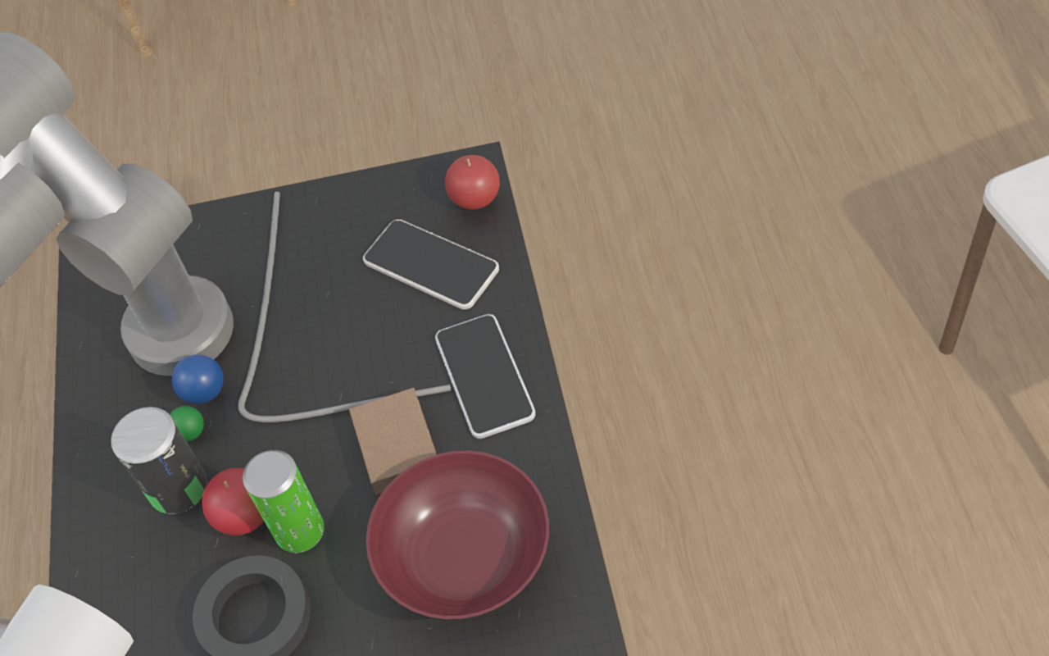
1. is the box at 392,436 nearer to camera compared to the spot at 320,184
yes
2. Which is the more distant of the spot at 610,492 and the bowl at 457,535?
the spot at 610,492
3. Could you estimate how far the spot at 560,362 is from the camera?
about 251 centimetres
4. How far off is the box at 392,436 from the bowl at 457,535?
about 13 centimetres
